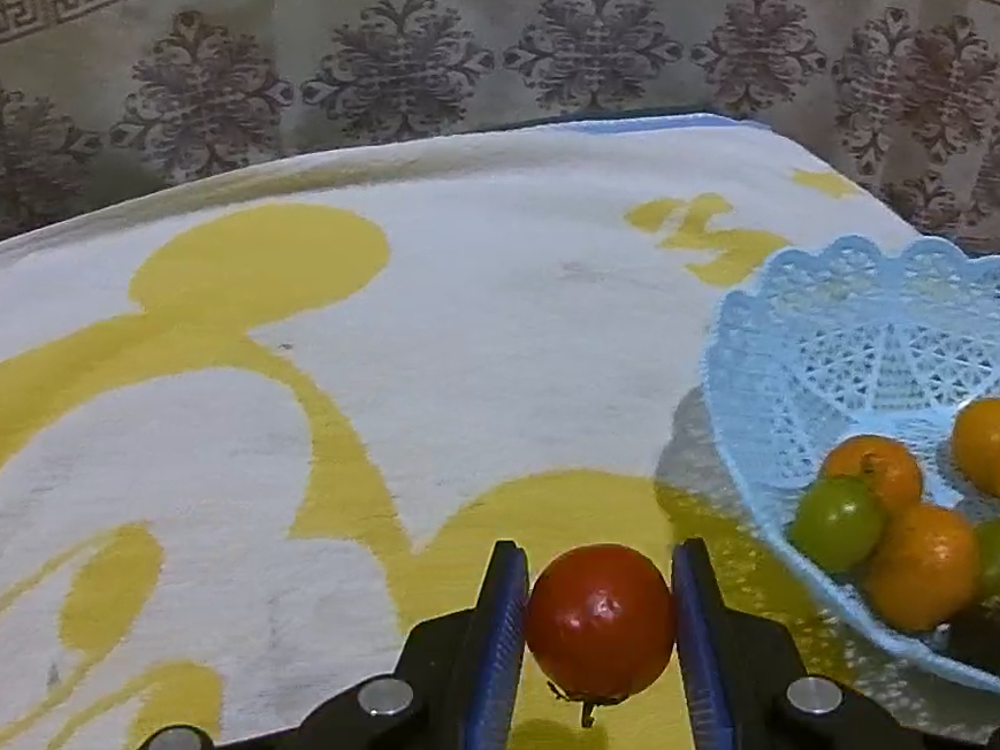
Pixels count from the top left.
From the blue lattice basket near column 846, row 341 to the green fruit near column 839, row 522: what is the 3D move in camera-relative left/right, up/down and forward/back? left by 3.5 cm, then down by 5.9 cm, then back by 9.3 cm
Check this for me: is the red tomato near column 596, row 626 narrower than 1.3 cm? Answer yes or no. no
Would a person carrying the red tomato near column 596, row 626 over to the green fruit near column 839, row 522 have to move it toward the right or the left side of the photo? right
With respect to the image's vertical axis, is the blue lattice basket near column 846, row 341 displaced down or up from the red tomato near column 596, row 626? up
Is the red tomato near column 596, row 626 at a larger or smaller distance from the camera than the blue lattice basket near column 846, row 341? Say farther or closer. closer
